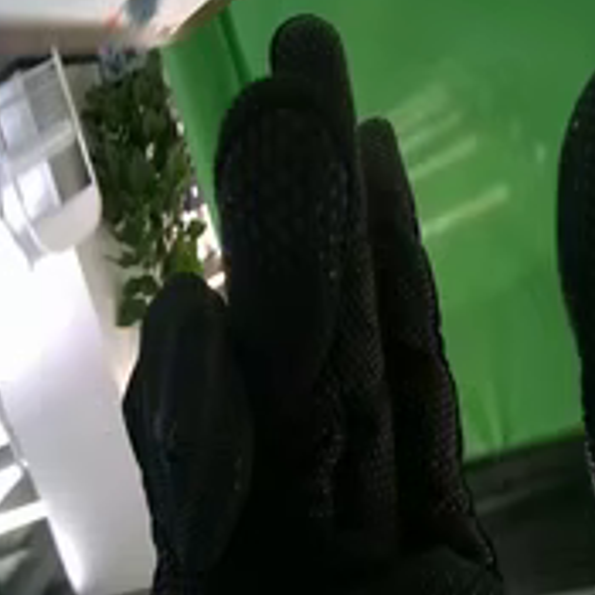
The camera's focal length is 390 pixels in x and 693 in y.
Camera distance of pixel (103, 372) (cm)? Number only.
268.2

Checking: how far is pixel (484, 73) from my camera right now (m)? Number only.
1.041

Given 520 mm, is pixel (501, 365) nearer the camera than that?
no

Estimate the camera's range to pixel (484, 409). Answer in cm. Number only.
121.2

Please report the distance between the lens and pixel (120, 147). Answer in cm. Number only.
253.9

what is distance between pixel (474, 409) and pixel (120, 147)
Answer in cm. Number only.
228.6

